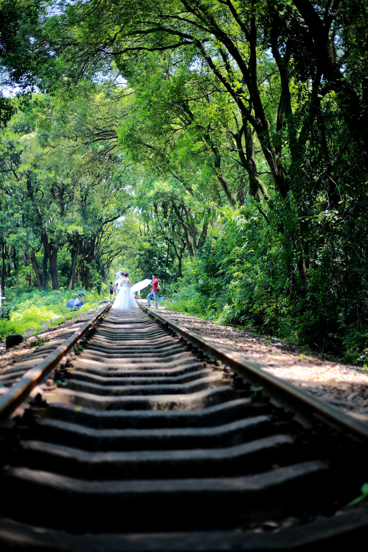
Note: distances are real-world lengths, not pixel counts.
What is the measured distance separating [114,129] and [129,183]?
1236 centimetres

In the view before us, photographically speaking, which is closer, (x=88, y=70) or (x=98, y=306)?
(x=88, y=70)

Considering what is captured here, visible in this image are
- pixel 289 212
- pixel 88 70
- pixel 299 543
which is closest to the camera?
pixel 299 543

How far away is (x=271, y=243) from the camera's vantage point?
10172mm

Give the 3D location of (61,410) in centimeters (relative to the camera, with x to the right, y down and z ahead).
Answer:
(-97, 107, 309)

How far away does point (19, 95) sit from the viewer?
10.4 m

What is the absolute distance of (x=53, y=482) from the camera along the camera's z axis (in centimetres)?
225

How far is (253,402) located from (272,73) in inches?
571

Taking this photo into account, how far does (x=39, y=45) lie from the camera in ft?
34.7

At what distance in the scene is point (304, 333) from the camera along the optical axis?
8.51 meters

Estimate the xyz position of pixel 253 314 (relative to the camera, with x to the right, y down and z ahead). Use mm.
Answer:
(2001, 1122, 11180)

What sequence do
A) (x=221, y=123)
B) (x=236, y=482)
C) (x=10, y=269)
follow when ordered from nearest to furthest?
1. (x=236, y=482)
2. (x=221, y=123)
3. (x=10, y=269)

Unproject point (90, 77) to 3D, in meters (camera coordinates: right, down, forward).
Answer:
(-3.03, -6.44, 12.62)

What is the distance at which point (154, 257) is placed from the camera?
4122 cm

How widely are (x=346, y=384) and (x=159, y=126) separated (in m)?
15.0

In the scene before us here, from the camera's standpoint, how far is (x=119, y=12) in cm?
1077

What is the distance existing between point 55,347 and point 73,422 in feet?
10.5

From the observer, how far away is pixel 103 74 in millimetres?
15398

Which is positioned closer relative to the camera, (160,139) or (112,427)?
(112,427)

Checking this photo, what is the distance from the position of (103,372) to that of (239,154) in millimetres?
10841

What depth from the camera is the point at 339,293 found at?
7477 mm

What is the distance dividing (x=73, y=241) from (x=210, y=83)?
83.3ft

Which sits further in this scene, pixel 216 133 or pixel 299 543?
pixel 216 133
